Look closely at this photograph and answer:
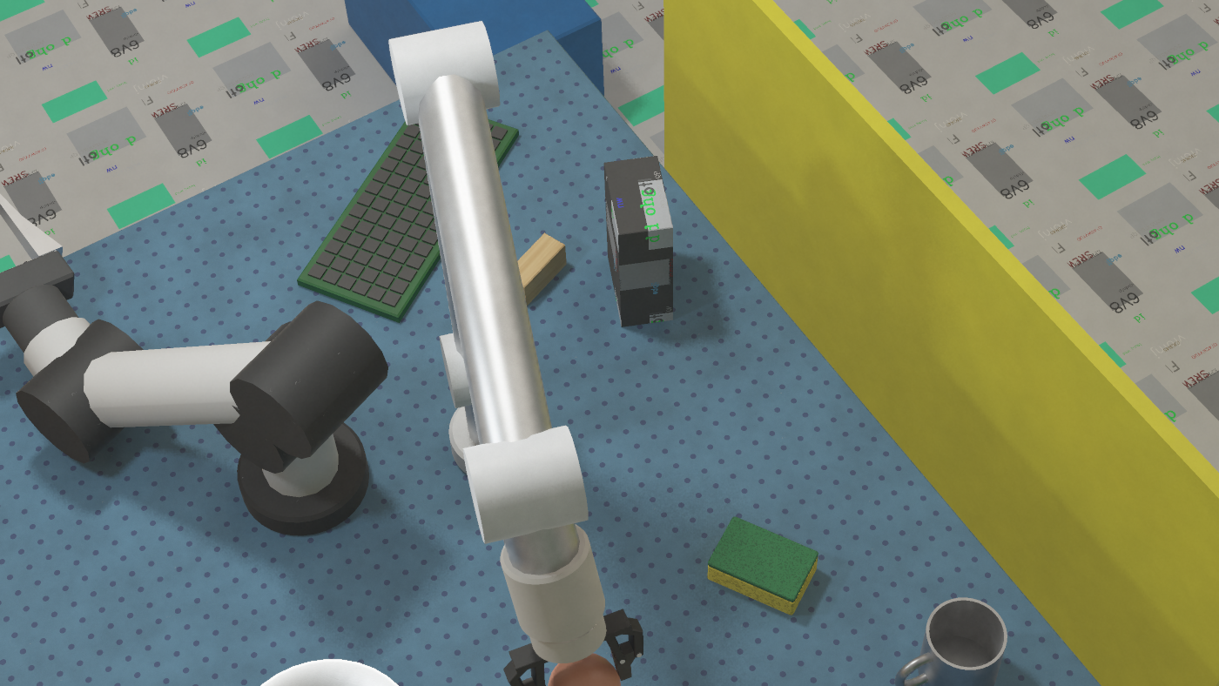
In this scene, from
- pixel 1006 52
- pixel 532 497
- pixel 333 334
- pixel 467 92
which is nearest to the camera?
pixel 532 497

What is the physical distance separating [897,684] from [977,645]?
11.3 cm

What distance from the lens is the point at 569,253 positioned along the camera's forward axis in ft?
7.671

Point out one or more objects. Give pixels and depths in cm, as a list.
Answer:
- sponge (762, 565): 206.2 cm
- mug (959, 647): 203.8 cm

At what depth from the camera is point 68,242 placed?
3.311 m

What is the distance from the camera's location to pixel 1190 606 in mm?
2161

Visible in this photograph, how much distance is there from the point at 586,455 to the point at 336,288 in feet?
1.165

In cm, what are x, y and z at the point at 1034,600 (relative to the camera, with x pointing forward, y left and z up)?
(249.6, -51.8, -31.3)

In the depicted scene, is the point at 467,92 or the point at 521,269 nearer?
the point at 467,92

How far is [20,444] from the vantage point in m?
2.208

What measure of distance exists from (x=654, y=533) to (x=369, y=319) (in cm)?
42.0

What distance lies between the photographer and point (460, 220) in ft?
5.472

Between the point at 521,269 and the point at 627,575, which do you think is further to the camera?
the point at 521,269

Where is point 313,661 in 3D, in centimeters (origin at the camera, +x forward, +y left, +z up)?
(203.2, 29.4, -31.5)

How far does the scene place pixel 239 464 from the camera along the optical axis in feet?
7.043

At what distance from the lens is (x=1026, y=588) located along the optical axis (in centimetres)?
250.2

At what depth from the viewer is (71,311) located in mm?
2172

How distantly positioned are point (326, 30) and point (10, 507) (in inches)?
62.28
